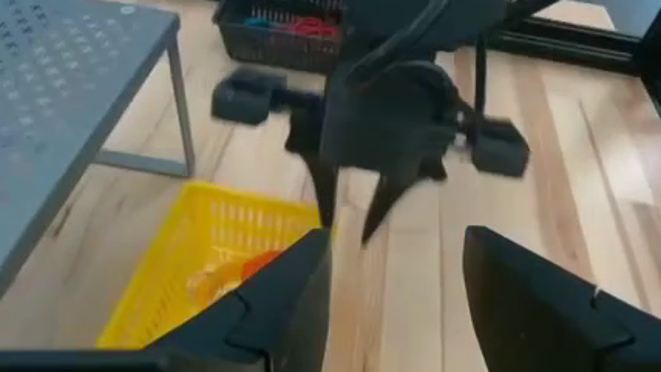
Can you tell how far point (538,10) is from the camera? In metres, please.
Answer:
about 0.584 m
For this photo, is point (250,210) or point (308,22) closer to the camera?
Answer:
point (250,210)
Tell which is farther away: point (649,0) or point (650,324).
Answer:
point (649,0)
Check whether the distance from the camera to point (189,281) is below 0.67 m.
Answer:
yes
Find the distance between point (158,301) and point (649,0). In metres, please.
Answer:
about 3.084 m
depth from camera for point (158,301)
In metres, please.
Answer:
about 0.340 m
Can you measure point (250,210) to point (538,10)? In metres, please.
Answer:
about 0.444 m
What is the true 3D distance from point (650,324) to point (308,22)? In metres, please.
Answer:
about 0.604 m
